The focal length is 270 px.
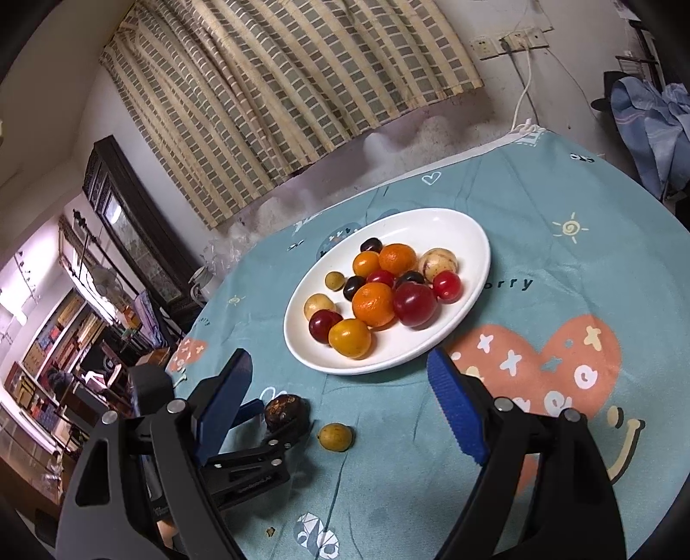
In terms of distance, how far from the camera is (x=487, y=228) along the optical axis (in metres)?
0.282

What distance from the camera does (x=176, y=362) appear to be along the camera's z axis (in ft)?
1.588

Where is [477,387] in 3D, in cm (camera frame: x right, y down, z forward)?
(4.9, 3.9, 8.2)

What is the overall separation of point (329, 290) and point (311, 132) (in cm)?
72.6

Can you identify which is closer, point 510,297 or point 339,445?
point 339,445

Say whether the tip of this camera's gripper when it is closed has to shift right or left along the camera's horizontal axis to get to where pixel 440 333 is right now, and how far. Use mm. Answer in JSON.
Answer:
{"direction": "right", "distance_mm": 73}

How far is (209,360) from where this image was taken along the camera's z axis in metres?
0.417

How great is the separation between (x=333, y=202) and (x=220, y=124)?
624 millimetres

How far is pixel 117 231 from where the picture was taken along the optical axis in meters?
1.370

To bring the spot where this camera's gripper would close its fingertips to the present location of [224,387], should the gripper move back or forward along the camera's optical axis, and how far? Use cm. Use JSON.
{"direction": "back", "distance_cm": 4.5}

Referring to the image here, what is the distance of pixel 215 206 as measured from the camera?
1259 millimetres

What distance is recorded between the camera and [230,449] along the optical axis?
9.56 inches

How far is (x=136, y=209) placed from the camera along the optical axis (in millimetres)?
1223

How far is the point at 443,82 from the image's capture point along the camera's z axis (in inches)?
25.15

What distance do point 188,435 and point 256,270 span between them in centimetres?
59.0

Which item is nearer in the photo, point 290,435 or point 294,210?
point 290,435

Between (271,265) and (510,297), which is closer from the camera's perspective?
(510,297)

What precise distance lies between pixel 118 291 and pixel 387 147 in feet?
8.355

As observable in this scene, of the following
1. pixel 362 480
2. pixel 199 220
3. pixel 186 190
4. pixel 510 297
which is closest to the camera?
pixel 362 480

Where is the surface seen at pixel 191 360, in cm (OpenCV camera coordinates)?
(-29.8, 15.7, 45.0)

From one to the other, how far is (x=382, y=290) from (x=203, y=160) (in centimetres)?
122.5

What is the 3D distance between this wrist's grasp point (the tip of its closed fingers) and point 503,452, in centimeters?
9.0

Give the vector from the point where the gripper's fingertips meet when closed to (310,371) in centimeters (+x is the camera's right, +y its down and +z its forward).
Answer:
(-3.5, 6.4, 15.2)

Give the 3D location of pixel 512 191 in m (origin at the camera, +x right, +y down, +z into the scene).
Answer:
(0.239, -0.126, 0.298)

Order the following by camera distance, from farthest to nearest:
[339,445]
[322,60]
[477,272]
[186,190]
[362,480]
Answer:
[186,190] → [322,60] → [477,272] → [339,445] → [362,480]

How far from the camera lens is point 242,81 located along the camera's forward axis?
73.1cm

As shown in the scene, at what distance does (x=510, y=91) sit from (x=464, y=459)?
112.1 centimetres
